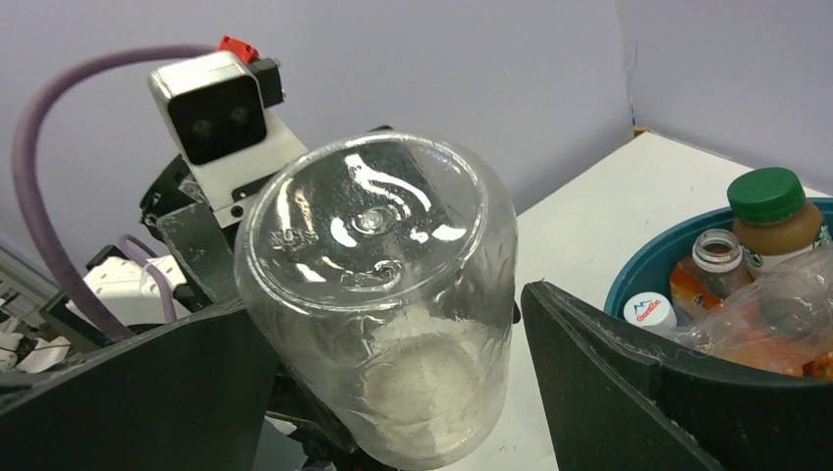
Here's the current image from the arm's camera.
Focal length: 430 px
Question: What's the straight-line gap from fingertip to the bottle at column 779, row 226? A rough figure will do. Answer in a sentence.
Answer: Distance from the claw tips to the bottle at column 779, row 226 is estimated at 29 centimetres.

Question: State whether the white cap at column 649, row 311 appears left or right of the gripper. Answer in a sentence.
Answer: From the hand's current position, the white cap at column 649, row 311 is to the right.

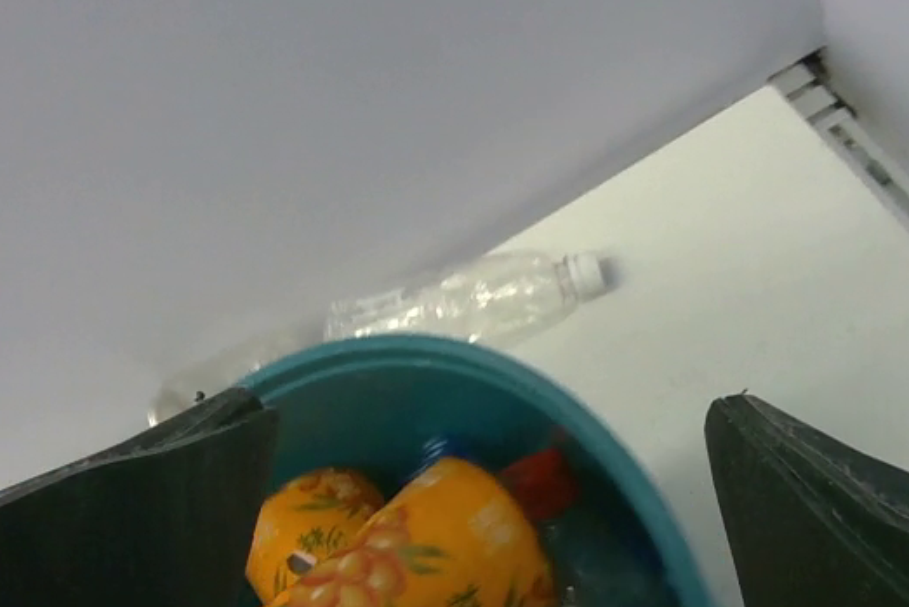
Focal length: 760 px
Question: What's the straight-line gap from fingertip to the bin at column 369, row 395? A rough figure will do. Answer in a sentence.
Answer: Distance from the claw tips to the bin at column 369, row 395 is estimated at 15 centimetres.

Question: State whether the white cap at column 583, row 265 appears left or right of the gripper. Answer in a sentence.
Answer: From the hand's current position, the white cap at column 583, row 265 is to the right.

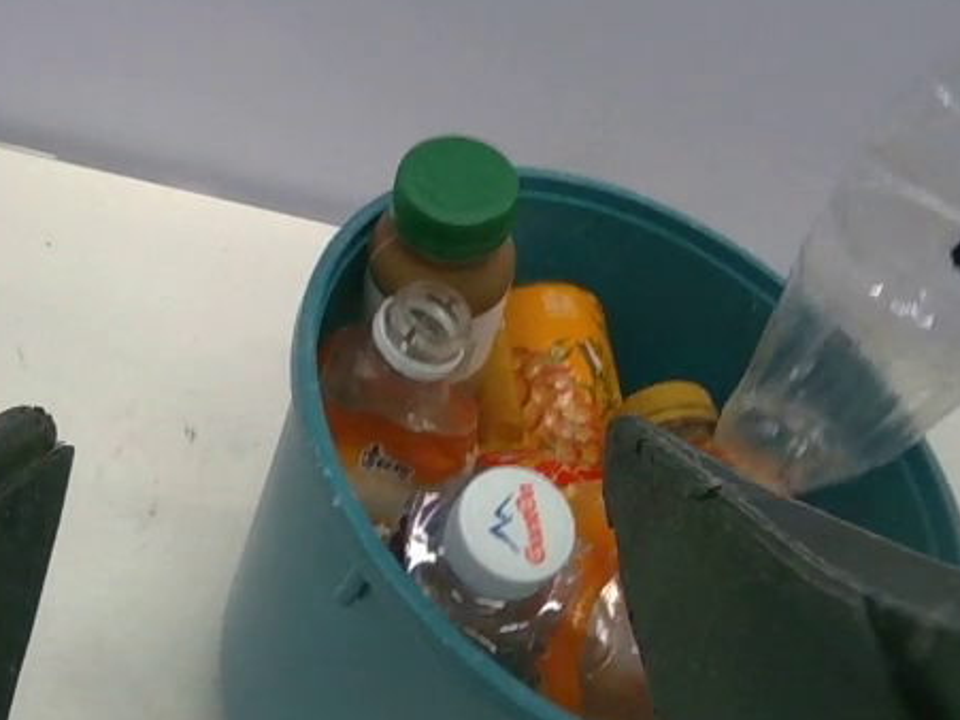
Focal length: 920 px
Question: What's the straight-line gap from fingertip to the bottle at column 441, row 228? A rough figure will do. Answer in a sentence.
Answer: Distance from the claw tips to the bottle at column 441, row 228 is estimated at 14 centimetres.

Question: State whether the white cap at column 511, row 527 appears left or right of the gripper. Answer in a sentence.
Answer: From the hand's current position, the white cap at column 511, row 527 is to the right.

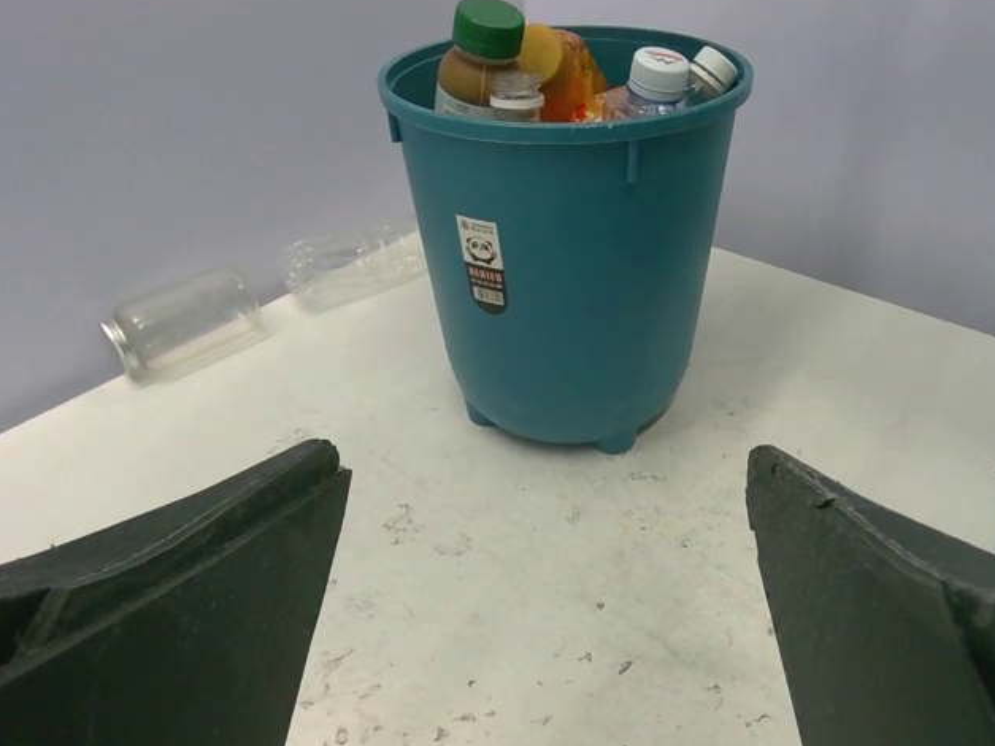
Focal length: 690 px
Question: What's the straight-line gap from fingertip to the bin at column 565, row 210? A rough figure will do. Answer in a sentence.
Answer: Distance from the claw tips to the bin at column 565, row 210 is estimated at 26 centimetres.

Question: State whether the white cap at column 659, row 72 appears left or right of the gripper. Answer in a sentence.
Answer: From the hand's current position, the white cap at column 659, row 72 is to the right.

